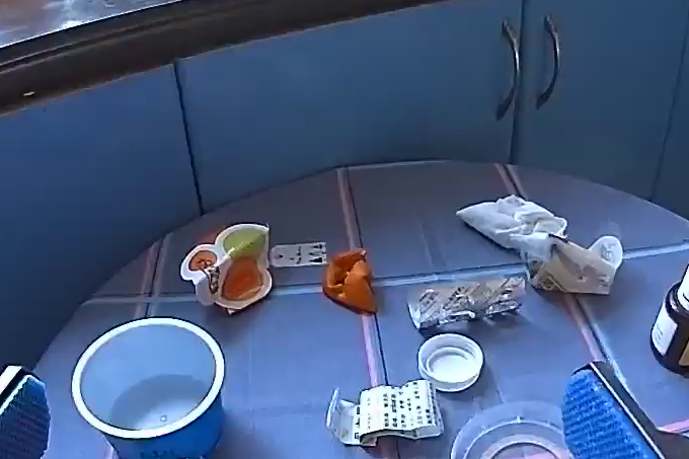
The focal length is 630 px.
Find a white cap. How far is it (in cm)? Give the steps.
Pixel: (451, 362)
Edges: (417, 363), (484, 363)
Size in pixels = 484 - 417 = 67 px
Physical size ≈ 4.3 cm
Depth = focal length * physical size / size in pixels = 630 * 4.3 / 67 = 40.4 cm
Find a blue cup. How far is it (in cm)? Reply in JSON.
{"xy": [155, 395], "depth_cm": 37.4}
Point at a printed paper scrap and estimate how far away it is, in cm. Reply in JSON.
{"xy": [388, 412], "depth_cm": 33.6}
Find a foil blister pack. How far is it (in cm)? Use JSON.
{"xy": [464, 304], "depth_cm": 39.5}
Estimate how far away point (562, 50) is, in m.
0.66
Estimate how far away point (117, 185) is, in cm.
48.9
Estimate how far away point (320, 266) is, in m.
0.47
